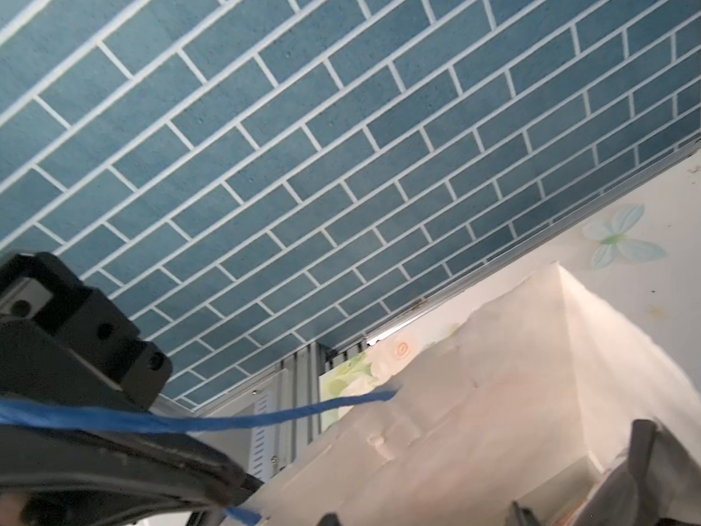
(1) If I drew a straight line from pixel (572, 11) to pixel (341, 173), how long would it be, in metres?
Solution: Close to 0.332 m.
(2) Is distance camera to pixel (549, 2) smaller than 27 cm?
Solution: no
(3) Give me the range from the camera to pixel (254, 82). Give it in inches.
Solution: Estimated at 19.1 in.
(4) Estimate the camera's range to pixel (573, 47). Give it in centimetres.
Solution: Its depth is about 47.8 cm.
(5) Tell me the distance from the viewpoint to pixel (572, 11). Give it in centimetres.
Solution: Roughly 45.7 cm.
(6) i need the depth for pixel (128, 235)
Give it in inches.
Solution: Close to 22.6 in.
